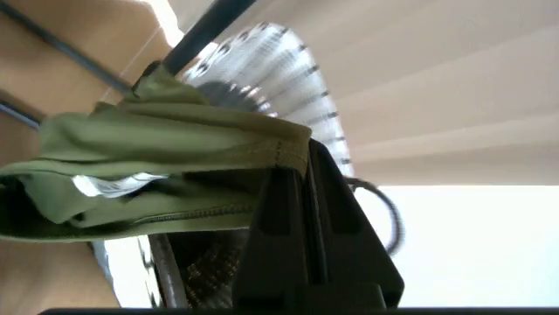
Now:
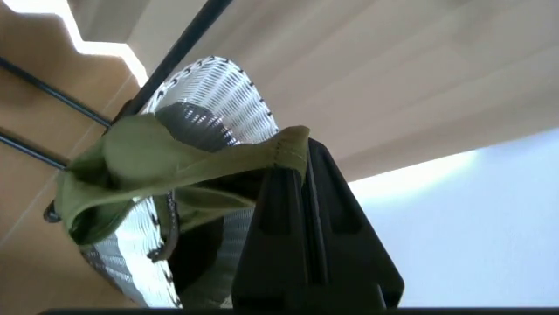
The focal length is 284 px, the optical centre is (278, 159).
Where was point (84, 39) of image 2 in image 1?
out of view
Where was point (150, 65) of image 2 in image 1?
[185, 14]
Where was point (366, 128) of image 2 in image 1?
[442, 127]
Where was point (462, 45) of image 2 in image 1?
out of view
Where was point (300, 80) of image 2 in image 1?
[375, 60]
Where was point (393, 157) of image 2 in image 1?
[469, 170]
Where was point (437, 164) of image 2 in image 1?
[529, 191]
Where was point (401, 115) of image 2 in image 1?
[497, 121]
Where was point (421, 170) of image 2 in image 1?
[503, 193]
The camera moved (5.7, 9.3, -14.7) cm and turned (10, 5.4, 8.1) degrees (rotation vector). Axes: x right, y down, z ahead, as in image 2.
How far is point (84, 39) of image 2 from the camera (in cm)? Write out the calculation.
Match in image 1: out of view, so can't triangulate
Depth ≈ 67.8 cm
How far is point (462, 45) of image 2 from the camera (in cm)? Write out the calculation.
Match in image 1: out of view, so can't triangulate
Depth ≈ 58.7 cm
